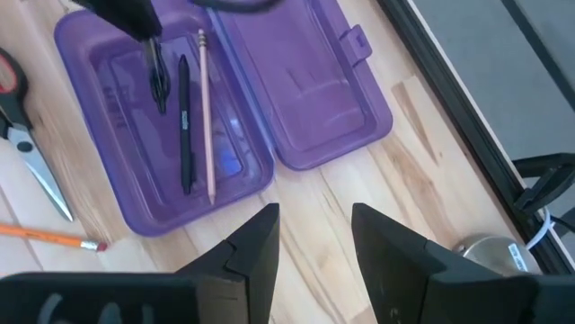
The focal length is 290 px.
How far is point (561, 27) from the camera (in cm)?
150.4
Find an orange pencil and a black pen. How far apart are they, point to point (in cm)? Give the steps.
Orange pencil: at (9, 229), depth ≈ 25.7 cm
Black pen: at (186, 156), depth ≈ 28.4 cm
Offset in the image plane ≈ 16.3 cm
Depth offset = 28.4 − 25.7 = 2.7 cm
Total distance = √(offset in the image plane² + depth offset²) = √(16.3² + 2.7²) = 16.5 cm
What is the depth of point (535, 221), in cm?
32.5
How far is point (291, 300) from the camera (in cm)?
29.0
